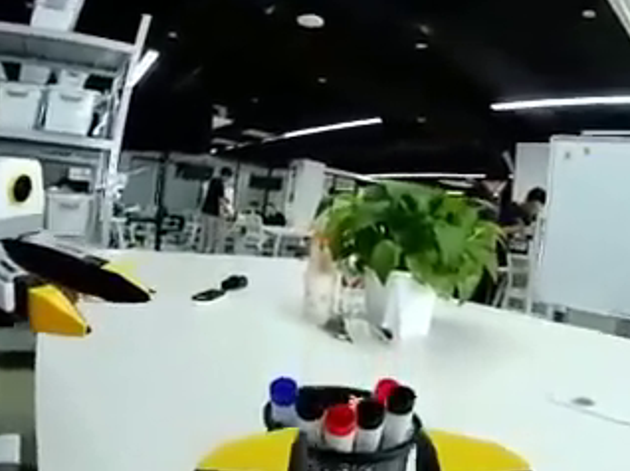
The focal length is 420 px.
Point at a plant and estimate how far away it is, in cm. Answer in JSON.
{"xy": [426, 232], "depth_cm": 71.9}
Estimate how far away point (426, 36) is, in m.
3.23
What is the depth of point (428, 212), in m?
0.76
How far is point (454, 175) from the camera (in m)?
5.26
